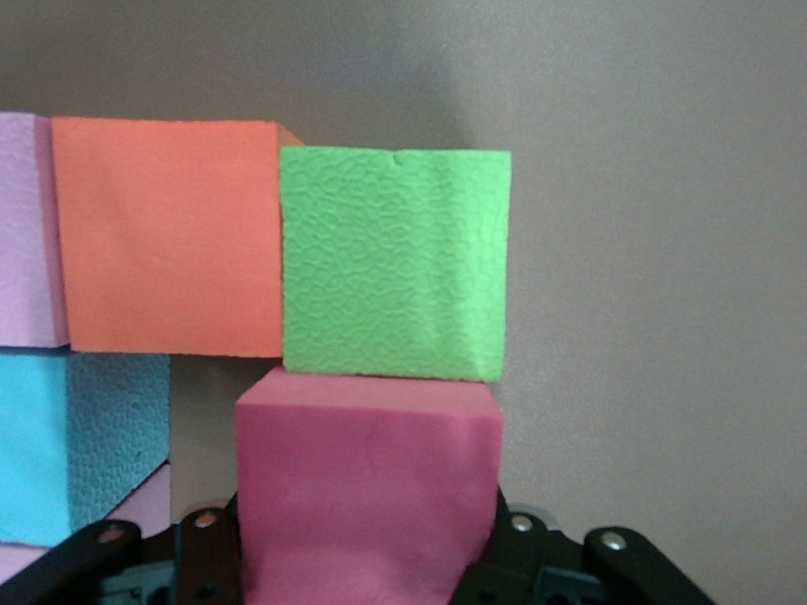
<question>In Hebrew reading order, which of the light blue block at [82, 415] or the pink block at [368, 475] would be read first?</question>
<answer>The pink block.</answer>
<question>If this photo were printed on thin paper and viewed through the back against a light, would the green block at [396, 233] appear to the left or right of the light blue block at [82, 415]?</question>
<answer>Left.</answer>
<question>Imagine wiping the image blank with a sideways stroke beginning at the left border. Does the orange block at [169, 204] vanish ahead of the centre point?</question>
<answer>Yes.</answer>
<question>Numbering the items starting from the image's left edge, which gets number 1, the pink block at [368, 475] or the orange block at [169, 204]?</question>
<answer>The orange block.</answer>
